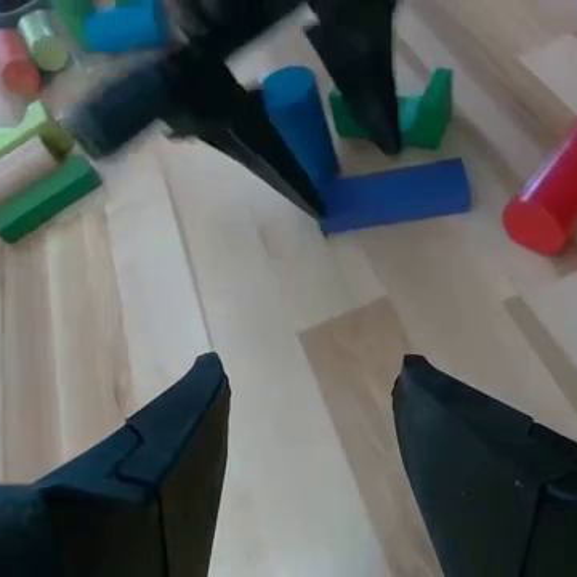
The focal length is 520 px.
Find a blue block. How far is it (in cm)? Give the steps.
Position in the image: (414, 193)
Endpoints: (389, 171), (397, 222)
Span in the image = sqrt((397 - 389)^2 + (222 - 171)^2) = 52 px
Actual span: about 2.7 cm
Depth = focal length * actual span / span in the image = 520 * 2.7 / 52 = 27.0 cm
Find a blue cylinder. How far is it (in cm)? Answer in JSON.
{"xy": [294, 106], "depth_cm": 24.5}
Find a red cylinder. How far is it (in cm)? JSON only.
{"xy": [547, 213], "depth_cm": 21.5}
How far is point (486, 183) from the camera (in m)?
0.26
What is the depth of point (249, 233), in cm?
29.2
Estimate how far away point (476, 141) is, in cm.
27.6
